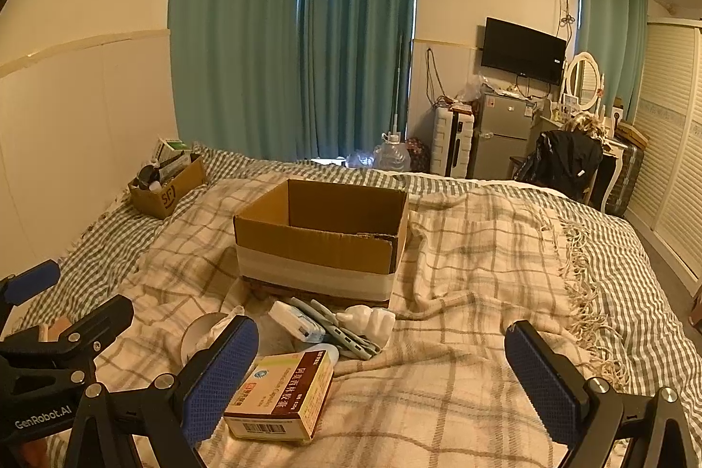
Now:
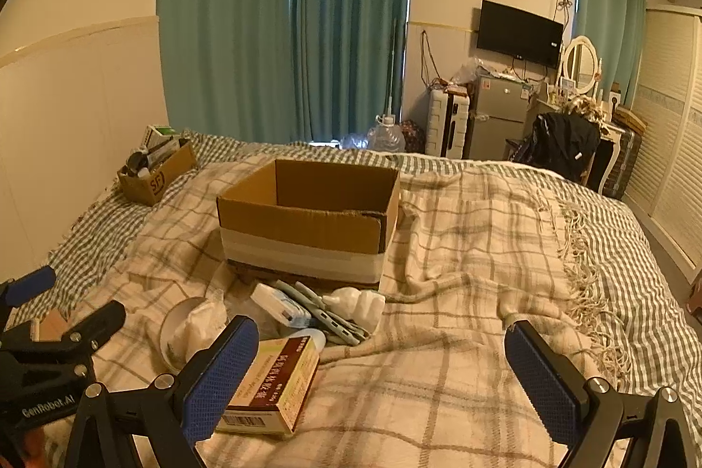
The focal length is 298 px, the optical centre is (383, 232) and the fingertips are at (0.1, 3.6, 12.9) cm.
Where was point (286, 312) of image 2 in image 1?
[302, 328]
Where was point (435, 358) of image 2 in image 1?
[442, 371]
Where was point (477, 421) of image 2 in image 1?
[482, 428]
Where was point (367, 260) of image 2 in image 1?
[378, 280]
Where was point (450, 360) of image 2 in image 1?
[457, 372]
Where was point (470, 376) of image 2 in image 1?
[475, 387]
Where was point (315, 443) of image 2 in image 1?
[334, 447]
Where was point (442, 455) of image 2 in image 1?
[450, 457]
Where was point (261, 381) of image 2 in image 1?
[281, 391]
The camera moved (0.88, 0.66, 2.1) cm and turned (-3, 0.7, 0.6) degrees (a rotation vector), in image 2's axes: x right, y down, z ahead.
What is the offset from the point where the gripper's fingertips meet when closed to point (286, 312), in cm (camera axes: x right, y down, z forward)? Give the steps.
Match in image 1: (302, 328)
Lens distortion: too large to triangulate
Depth ≈ 26.4 cm
Right of the camera ≈ -9.2 cm
Down from the camera ≈ 7.6 cm
From the fingertips = (right, down, depth) - fingertips = (-9.2, 7.6, 26.4) - (0.1, 3.6, 12.9) = (-9.3, 4.0, 13.5) cm
Between the fingers? no
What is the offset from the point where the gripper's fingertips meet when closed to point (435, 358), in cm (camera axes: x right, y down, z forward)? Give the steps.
Match in image 1: (442, 371)
Lens distortion: too large to triangulate
Depth ≈ 25.3 cm
Right of the camera ≈ 4.8 cm
Down from the camera ≈ 11.5 cm
From the fingertips = (right, down, depth) - fingertips = (4.8, 11.5, 25.3) - (0.1, 3.6, 12.9) = (4.7, 7.9, 12.4) cm
Between the fingers? no
